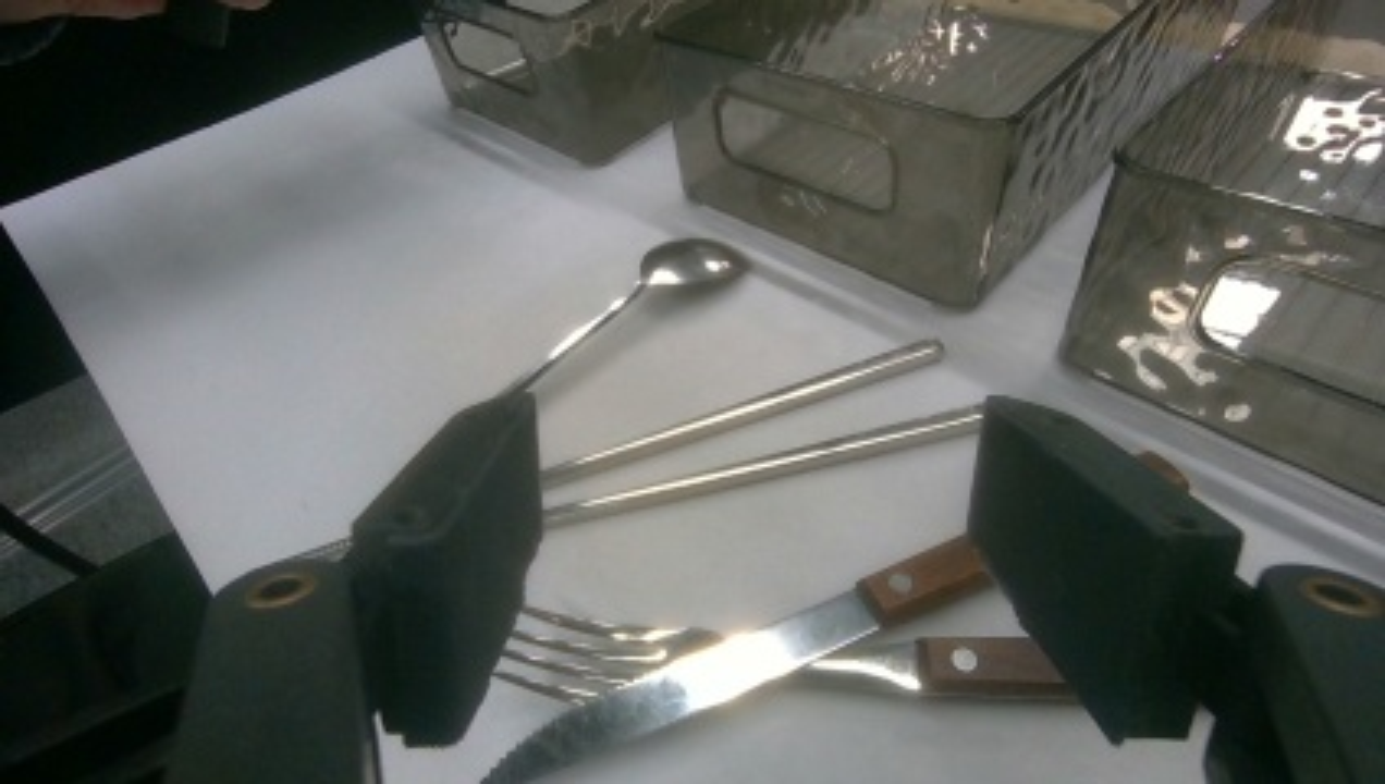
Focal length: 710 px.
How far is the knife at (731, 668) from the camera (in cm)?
17.7
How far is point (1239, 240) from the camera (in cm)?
17.6
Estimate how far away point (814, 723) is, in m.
0.175
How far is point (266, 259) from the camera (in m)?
0.351
